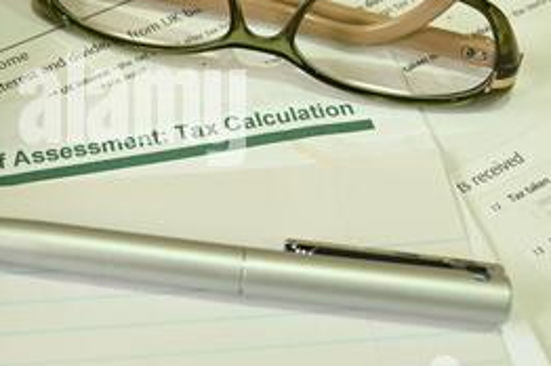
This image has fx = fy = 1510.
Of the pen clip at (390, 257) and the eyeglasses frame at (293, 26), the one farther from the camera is the eyeglasses frame.
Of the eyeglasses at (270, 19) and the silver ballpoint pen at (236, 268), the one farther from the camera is the eyeglasses.
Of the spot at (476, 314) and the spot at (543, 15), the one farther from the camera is the spot at (543, 15).
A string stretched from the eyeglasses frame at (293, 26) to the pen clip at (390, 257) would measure 78mm.
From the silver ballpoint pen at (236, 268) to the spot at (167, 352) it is 24mm.
